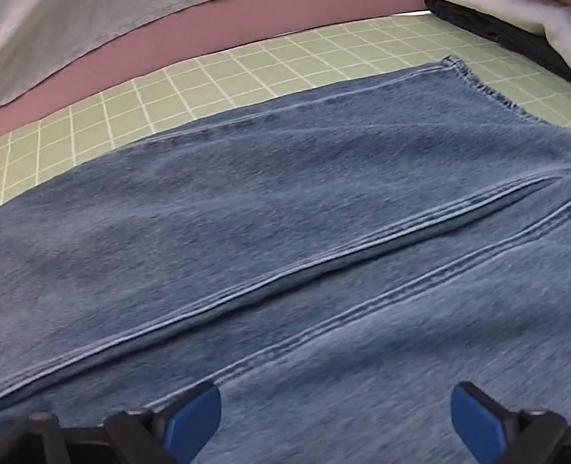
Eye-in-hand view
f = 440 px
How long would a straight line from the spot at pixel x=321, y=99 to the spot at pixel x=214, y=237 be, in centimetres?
17.5 cm.
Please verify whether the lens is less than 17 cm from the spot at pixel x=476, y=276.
No.
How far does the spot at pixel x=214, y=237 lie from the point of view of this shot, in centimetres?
25.5 cm.
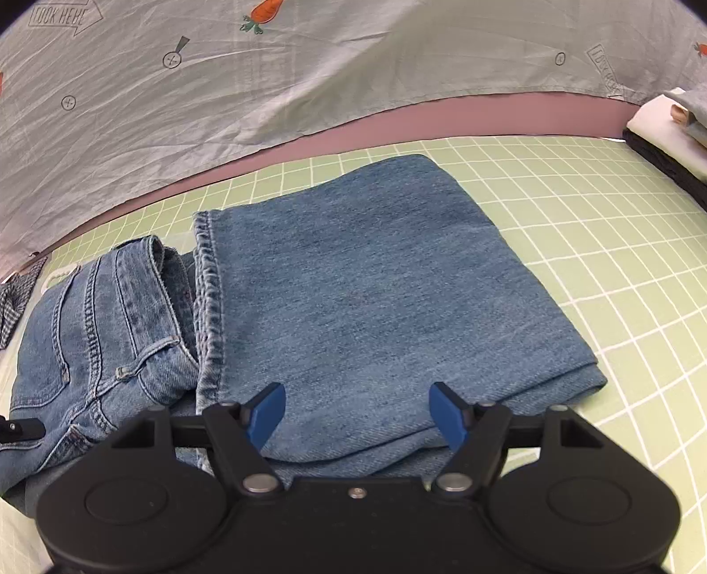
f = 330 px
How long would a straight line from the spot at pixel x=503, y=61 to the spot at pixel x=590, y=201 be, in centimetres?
24.9 cm.
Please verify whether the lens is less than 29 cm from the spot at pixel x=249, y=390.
Yes.
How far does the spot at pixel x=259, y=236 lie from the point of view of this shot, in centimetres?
26.2 cm.
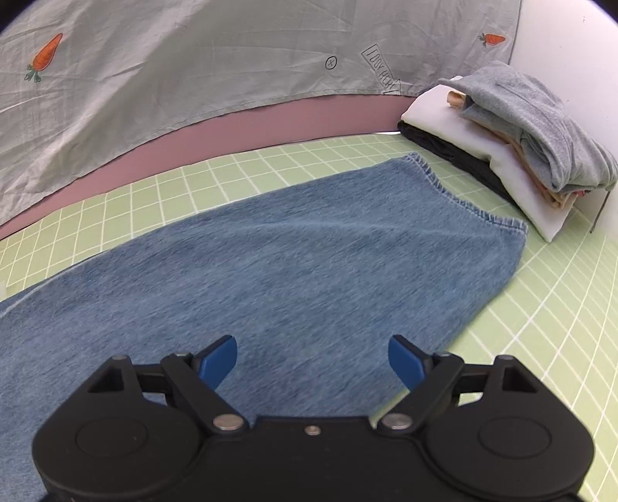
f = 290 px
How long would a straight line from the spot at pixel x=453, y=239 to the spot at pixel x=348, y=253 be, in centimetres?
11.5 cm.
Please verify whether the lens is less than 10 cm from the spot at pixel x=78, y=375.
No.
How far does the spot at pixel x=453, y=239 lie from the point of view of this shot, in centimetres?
26.8 cm.
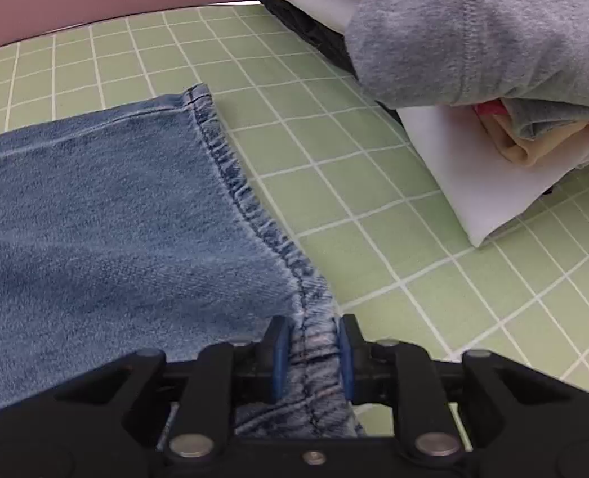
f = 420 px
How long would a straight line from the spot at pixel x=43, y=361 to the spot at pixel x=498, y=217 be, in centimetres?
23.9 cm.
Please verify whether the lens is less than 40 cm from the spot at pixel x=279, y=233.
Yes.
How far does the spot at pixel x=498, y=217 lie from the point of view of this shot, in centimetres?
21.9 cm.
